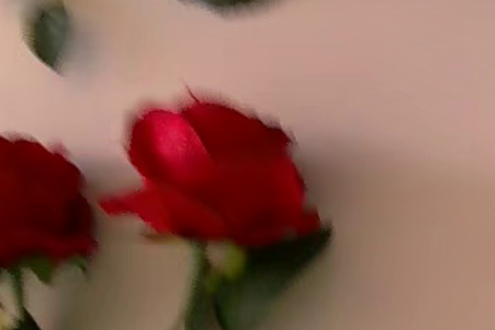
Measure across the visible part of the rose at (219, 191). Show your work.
Actual span ≈ 5.4 cm
Opposite edges: (203, 240), (247, 114)
Apparent span = √((247 − 203)² + (240 − 114)²) = 133 px
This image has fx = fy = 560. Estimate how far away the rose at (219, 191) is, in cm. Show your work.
Distance from the camera = focal length × actual span / apparent span = 560 × 5.4 / 133 = 22.7 cm
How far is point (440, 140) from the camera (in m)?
0.265
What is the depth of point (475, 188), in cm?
25.9
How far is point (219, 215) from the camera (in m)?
0.224
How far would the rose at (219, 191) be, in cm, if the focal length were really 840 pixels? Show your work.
Distance from the camera = focal length × actual span / apparent span = 840 × 5.4 / 133 = 34.1 cm
